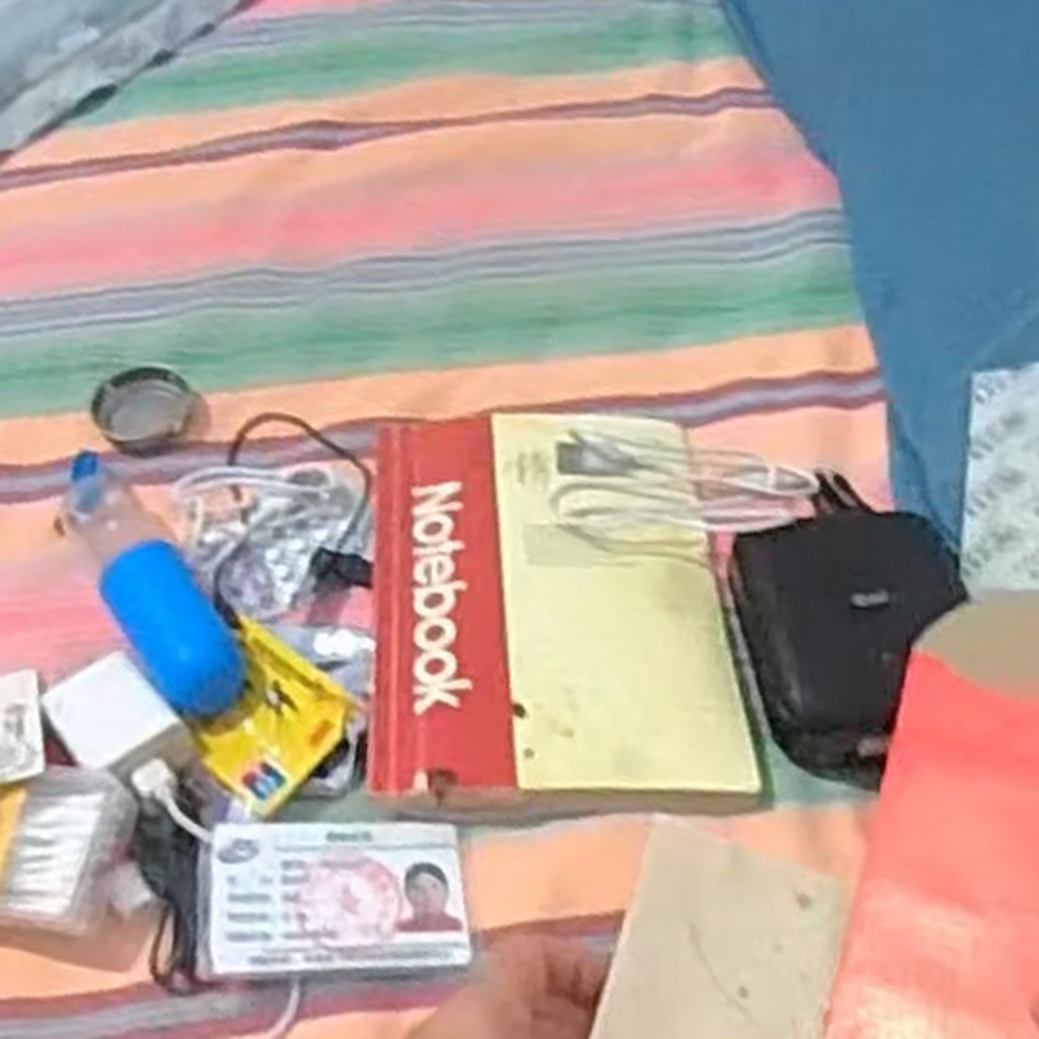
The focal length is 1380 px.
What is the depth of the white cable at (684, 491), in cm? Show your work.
Opposite edges: (556, 488), (818, 486)
Actual size ≈ 11.2 cm
Size in pixels = √((818 - 556)² + (488 - 486)²) = 262 px
Depth = focal length · actual size / size in pixels = 1380 · 11.2 / 262 = 59.0 cm
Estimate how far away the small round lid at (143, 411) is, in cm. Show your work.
Opposite edges: (89, 410), (197, 410)
Actual size ≈ 5.1 cm
Size in pixels = 197 - 89 = 108 px
Depth = focal length · actual size / size in pixels = 1380 · 5.1 / 108 = 65.2 cm
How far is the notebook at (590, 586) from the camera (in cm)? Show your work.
Opposite edges: (368, 765), (763, 765)
Actual size ≈ 15.9 cm
Size in pixels = 763 - 368 = 395 px
Depth = focal length · actual size / size in pixels = 1380 · 15.9 / 395 = 55.5 cm
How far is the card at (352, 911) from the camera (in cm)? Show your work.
Opposite edges: (199, 902), (466, 894)
Actual size ≈ 9.1 cm
Size in pixels = √((466 - 199)² + (902 - 894)²) = 267 px
Depth = focal length · actual size / size in pixels = 1380 · 9.1 / 267 = 47.0 cm
